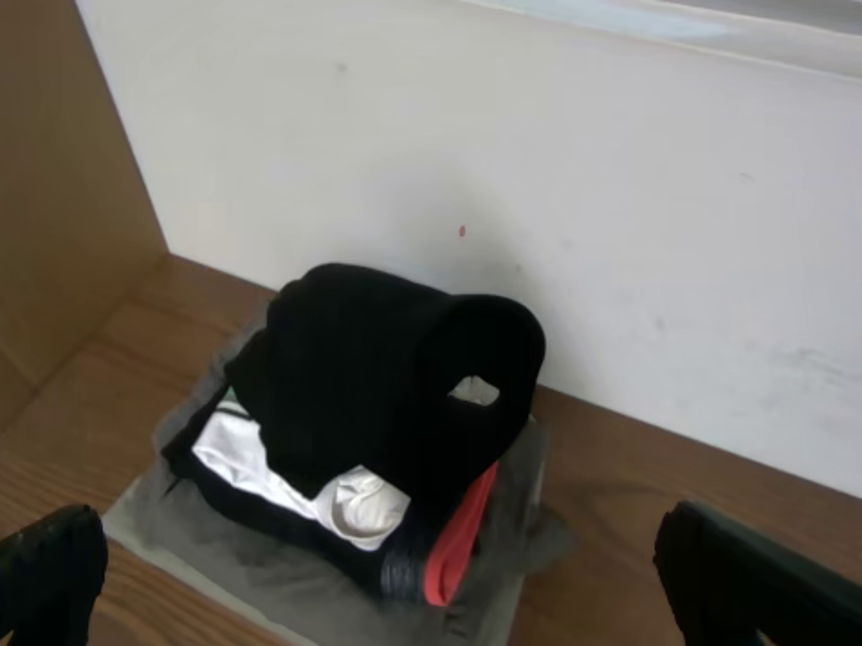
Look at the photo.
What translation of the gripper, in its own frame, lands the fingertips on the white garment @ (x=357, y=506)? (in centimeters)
left: 2.1 cm, down: 23.7 cm, forward: 25.7 cm
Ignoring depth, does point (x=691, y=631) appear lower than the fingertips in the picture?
yes
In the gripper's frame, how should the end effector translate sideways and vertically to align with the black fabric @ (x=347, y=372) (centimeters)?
left: 2.9 cm, down: 15.5 cm
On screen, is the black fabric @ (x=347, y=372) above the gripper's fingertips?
yes
